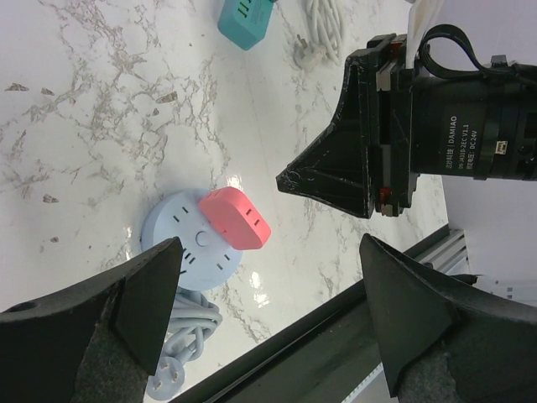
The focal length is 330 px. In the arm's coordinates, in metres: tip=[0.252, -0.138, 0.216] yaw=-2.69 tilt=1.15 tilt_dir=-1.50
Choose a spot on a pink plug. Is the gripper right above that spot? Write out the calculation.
Pink plug: at (232, 214)
Going straight down, the gripper lands at: (134, 245)
Error right in the image ~ 0.061 m
Error up in the image ~ 0.027 m
Image right, in the arm's axes = (cos(yaw), sin(yaw)) = (cos(-2.69), sin(-2.69)) = (-0.900, -0.436)
Image up, in the arm's axes = (-sin(yaw), cos(yaw)) = (0.436, -0.900)
Move = error right * image right + error up * image up = 0.061 * (-0.900, -0.436) + 0.027 * (0.436, -0.900) = (-0.043, -0.051) m
Goal = tip + move = (0.252, -0.138) + (-0.043, -0.051) = (0.209, -0.189) m
Distance to move = sqrt((-0.043)**2 + (-0.051)**2) = 0.067 m
Lined up (within 0.02 m)? 0.067 >= 0.02, so no
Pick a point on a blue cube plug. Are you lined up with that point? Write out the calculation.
Blue cube plug: at (243, 23)
Going straight down, the gripper lands at: (134, 245)
Error right in the image ~ 0.097 m
Error up in the image ~ 0.252 m
Image right, in the arm's axes = (cos(yaw), sin(yaw)) = (cos(-2.69), sin(-2.69)) = (-0.900, -0.436)
Image up, in the arm's axes = (-sin(yaw), cos(yaw)) = (0.436, -0.900)
Move = error right * image right + error up * image up = 0.097 * (-0.900, -0.436) + 0.252 * (0.436, -0.900) = (0.023, -0.269) m
Goal = tip + move = (0.252, -0.138) + (0.023, -0.269) = (0.275, -0.407) m
Distance to move = sqrt(0.023**2 + (-0.269)**2) = 0.270 m
Lined up (within 0.02 m)? 0.270 >= 0.02, so no
